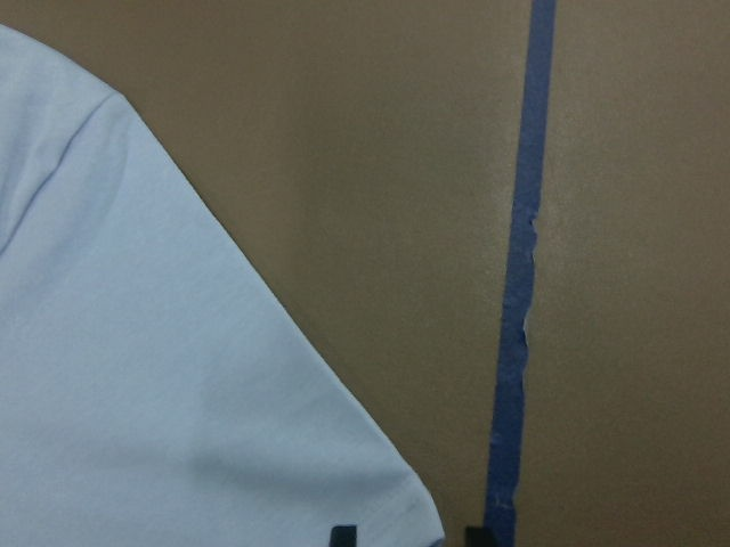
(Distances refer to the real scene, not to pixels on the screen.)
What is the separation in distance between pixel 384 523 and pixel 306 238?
0.353ft

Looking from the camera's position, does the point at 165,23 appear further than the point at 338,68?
Yes

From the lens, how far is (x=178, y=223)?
8.68 inches

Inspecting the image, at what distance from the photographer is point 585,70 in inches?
8.66

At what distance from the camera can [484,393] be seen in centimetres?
18.3

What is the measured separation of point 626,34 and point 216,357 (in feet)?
0.705

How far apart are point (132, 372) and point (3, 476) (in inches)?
2.33

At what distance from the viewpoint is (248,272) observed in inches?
8.22

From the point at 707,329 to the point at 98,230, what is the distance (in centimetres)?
23.8

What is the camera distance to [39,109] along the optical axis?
25.0cm

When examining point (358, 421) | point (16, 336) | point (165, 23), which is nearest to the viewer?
point (358, 421)

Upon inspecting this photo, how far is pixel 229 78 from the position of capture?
0.243m

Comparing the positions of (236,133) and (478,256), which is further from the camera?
(236,133)

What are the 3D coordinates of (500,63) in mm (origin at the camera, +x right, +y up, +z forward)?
(57, 90, 227)

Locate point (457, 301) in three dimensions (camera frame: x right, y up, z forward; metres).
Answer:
(0.034, -0.011, 0.195)

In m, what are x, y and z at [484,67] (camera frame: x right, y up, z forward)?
(0.051, 0.088, 0.227)

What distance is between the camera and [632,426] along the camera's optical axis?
174mm

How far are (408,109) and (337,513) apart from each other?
0.160 meters

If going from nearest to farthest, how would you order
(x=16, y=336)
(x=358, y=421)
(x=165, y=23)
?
(x=358, y=421), (x=16, y=336), (x=165, y=23)

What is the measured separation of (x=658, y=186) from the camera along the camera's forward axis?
199mm

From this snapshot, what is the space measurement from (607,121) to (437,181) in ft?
0.236

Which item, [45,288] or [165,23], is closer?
[45,288]

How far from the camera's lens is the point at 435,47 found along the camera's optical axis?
0.234 m
